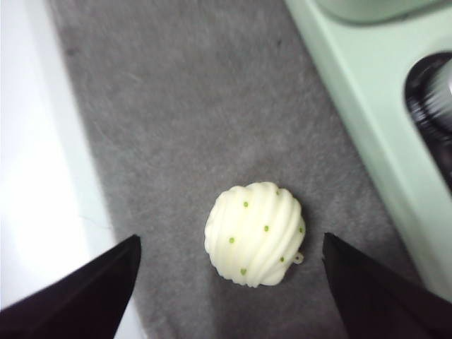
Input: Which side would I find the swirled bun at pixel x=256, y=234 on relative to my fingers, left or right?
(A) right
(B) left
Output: A
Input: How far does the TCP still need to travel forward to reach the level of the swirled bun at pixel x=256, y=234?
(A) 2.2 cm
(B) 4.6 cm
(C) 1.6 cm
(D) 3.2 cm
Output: D
